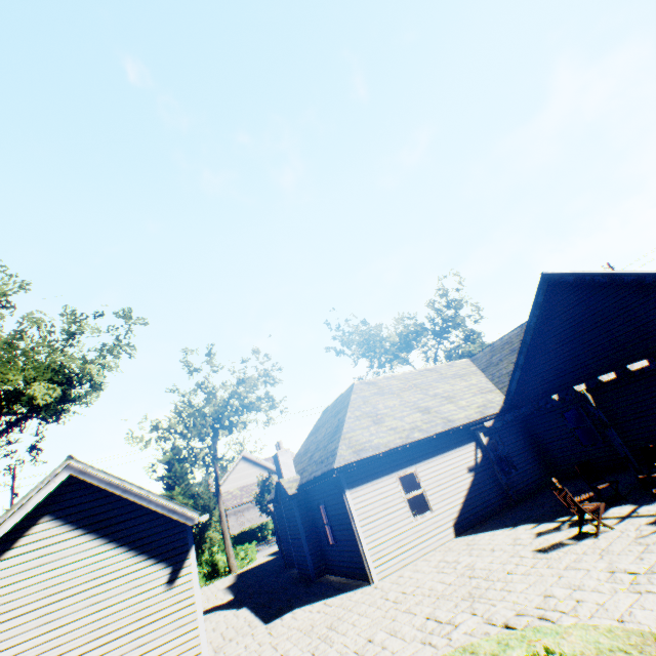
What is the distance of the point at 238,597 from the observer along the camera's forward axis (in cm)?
1503

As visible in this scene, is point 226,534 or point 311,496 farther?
point 226,534

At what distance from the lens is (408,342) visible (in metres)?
42.6

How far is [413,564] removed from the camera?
412 inches

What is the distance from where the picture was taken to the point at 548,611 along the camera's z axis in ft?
18.0

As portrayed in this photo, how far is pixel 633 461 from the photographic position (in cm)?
969

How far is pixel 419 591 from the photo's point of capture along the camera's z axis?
816cm

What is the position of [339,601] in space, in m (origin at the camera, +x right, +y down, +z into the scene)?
(0.35, 8.00, 9.61)

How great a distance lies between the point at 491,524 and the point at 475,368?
11.9 meters

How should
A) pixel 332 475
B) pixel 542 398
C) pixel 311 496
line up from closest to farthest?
pixel 332 475 → pixel 311 496 → pixel 542 398

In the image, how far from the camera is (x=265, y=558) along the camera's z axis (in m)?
24.5

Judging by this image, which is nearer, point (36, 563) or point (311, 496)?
point (36, 563)

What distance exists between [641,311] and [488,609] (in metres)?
11.3

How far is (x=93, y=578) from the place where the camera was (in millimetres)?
7930

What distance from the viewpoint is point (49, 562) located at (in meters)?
7.80

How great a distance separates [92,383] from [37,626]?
78.7ft

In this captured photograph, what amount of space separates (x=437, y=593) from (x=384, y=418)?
739 centimetres

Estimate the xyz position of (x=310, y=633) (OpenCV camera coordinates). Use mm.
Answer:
(-443, 7550, 8094)

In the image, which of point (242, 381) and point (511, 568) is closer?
point (511, 568)

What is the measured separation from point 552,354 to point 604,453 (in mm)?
4207

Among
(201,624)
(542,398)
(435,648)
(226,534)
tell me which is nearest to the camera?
(435,648)

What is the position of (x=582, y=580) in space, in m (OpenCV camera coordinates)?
(4.67, 4.63, 6.01)

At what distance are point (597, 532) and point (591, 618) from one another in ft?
11.5
